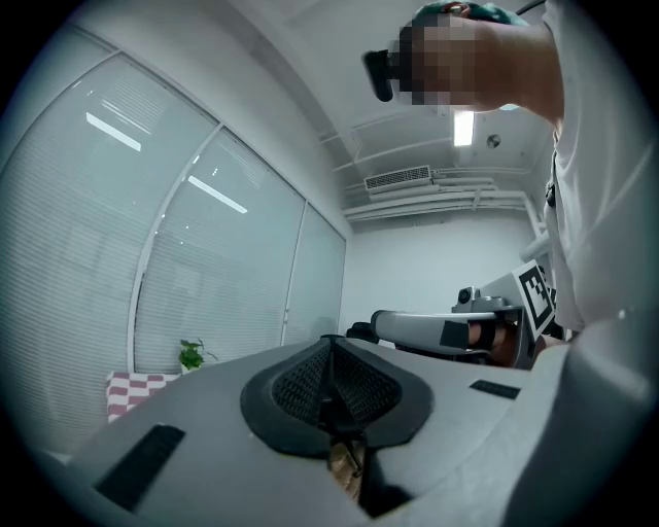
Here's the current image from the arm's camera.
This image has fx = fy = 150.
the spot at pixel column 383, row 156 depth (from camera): 206.5 cm
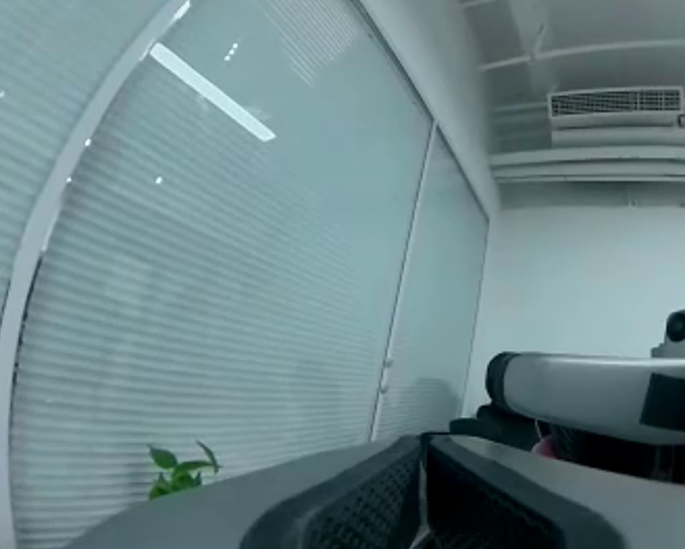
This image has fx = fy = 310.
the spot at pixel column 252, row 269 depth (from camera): 78.3 cm
